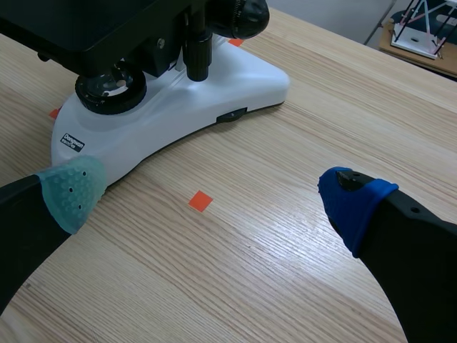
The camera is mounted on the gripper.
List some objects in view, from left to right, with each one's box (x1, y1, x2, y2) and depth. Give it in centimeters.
orange square sticker: [189, 191, 213, 212]; 30.5 cm
orange square sticker: [228, 39, 244, 47]; 43.9 cm

